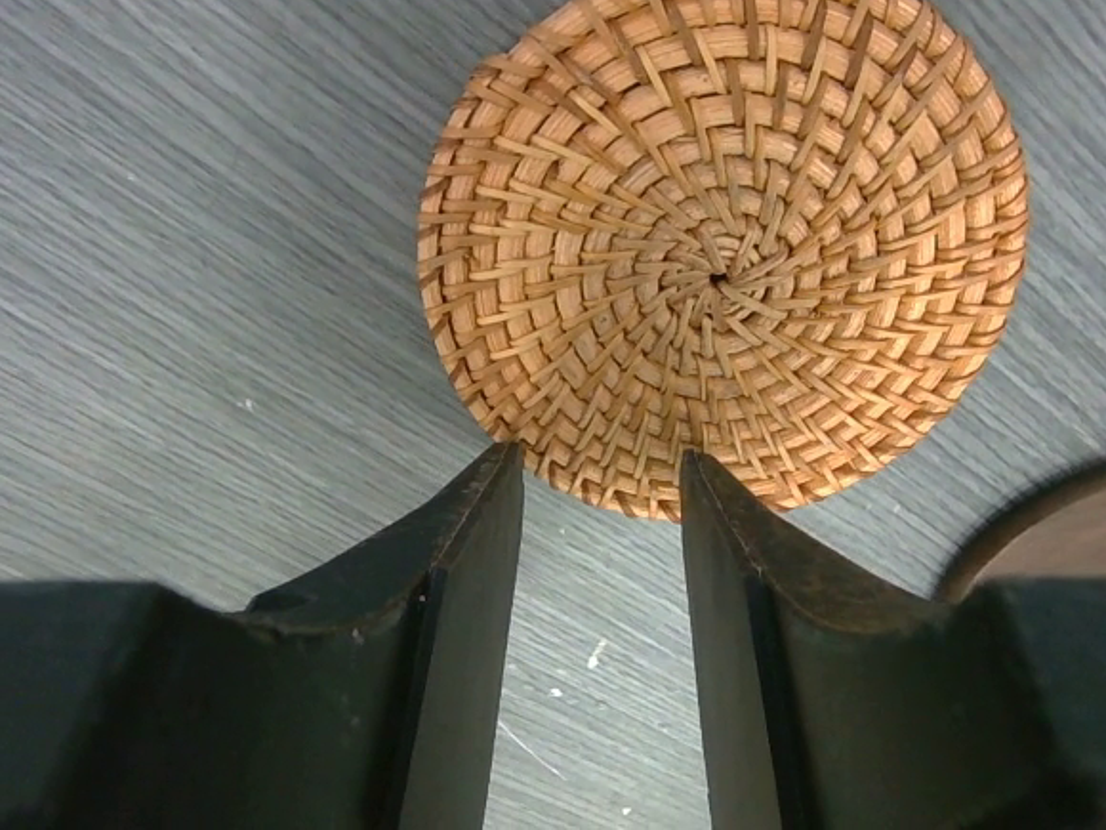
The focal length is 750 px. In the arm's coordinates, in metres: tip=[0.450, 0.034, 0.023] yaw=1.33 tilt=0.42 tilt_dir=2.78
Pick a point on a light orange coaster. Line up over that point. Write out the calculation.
Light orange coaster: pixel (721, 218)
Spot straight below the gripper: (599, 458)
Offset right in the picture: about 0.021 m
Offset up in the picture: about 0.048 m
Picture right, in the arm's axes = (cos(yaw), sin(yaw)) = (cos(1.33), sin(1.33)) = (0.238, 0.971)
Picture up, in the arm's axes = (-sin(yaw), cos(yaw)) = (-0.971, 0.238)
Move = offset right * picture right + offset up * picture up = 0.021 * (0.238, 0.971) + 0.048 * (-0.971, 0.238) = (-0.042, 0.032) m
New position = tip + move = (0.450, 0.034) + (-0.042, 0.032) = (0.408, 0.066) m
Length of the move = sqrt((-0.042)^2 + 0.032^2) = 0.053 m
Lined up before moving (within 0.02 m)? 0.053 >= 0.02, so no
